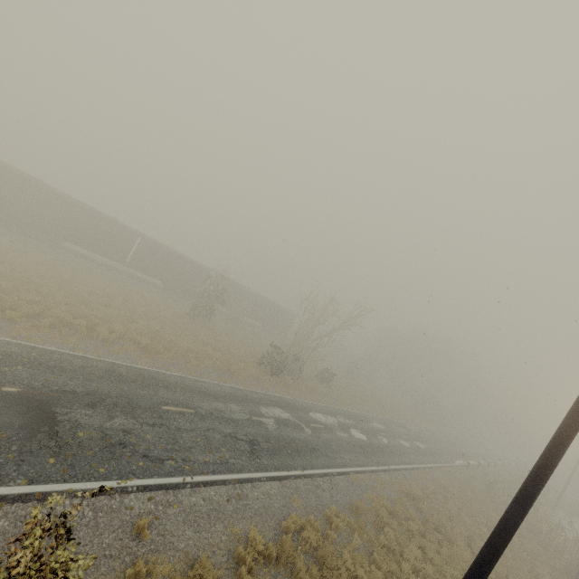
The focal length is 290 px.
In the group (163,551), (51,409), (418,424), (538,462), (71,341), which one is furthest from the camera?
(418,424)

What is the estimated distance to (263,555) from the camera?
8.02 metres

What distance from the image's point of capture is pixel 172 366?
55.8 ft

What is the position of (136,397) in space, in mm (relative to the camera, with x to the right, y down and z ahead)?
(-6191, 4365, 11688)

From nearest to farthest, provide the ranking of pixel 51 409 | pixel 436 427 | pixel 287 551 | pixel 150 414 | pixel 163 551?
pixel 163 551 → pixel 287 551 → pixel 51 409 → pixel 150 414 → pixel 436 427

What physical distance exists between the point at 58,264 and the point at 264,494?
24.7 m

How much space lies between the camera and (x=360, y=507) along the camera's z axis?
12172mm

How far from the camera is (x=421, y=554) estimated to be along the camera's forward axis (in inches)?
456

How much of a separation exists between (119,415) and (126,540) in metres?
4.33

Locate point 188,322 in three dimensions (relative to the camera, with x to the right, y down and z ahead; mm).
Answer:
(-9408, 3080, 27000)

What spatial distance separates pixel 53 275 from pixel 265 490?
20801 millimetres

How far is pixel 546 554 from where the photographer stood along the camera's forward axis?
18.7 m

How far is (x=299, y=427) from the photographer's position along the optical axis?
17.5 metres

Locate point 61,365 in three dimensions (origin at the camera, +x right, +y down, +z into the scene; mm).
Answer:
(-8823, 2965, 11227)

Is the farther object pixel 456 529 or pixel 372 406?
pixel 372 406

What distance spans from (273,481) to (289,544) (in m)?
3.31

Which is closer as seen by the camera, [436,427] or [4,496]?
[4,496]

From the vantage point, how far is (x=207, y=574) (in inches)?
250

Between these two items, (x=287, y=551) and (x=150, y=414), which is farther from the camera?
(x=150, y=414)

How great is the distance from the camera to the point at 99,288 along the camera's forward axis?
2359 cm

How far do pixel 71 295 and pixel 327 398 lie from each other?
75.7 feet
